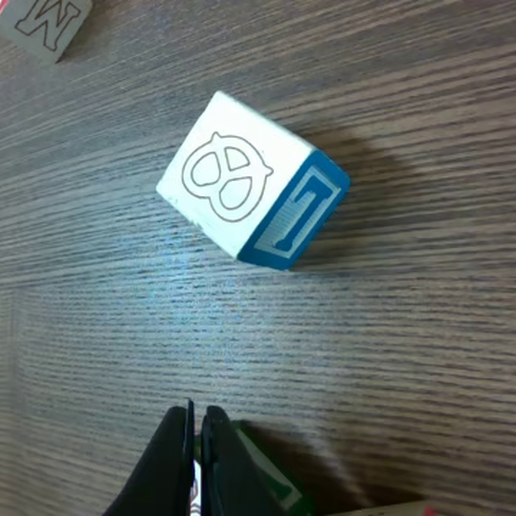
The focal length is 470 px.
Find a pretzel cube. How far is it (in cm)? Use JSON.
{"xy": [244, 178], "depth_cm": 10.3}
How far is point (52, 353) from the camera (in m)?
0.175
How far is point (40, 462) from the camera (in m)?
0.172
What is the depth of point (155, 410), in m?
0.147
